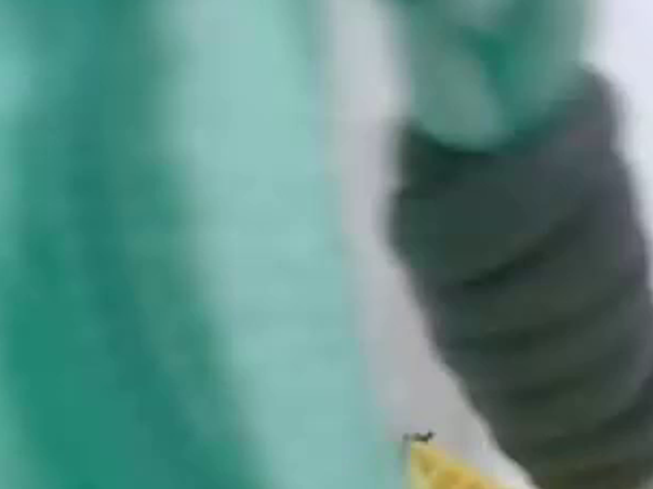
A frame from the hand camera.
- Depth reading at point (647,146)?
1) 16.4 in
2) 8.9 in
3) 4.9 in
- 1
- How far does the camera sit from point (649,204)?
1) 31.3 in
2) 64.6 in
3) 15.2 in
- 3
- Check whether the distance from the camera to point (368,221) is below 8 in.
1) Yes
2) No
- 2
